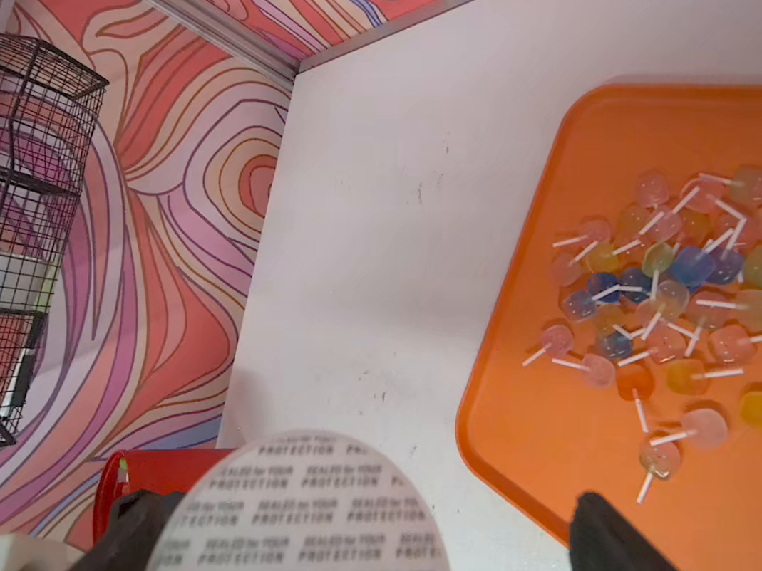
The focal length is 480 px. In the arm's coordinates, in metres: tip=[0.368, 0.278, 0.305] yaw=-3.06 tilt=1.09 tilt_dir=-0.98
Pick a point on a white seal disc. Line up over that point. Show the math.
White seal disc: at (299, 554)
Where the gripper would land: (377, 521)
Gap right in the image ≈ 0.000 m
Gap up in the image ≈ -0.003 m
Image right, in the arm's axes = (cos(yaw), sin(yaw)) = (cos(-3.06), sin(-3.06)) = (-0.997, -0.082)
Image up, in the arm's axes = (-sin(yaw), cos(yaw)) = (0.082, -0.997)
Move = gap right * image right + gap up * image up = 0.000 * (-0.997, -0.082) + (-0.003) * (0.082, -0.997) = (0.000, 0.003) m
Target = tip + move = (0.368, 0.278) + (0.000, 0.003) = (0.368, 0.281) m
Length of the move = sqrt(0.000^2 + 0.003^2) = 0.003 m
Already lined up (within 0.02 m)? 0.003 < 0.02, so yes
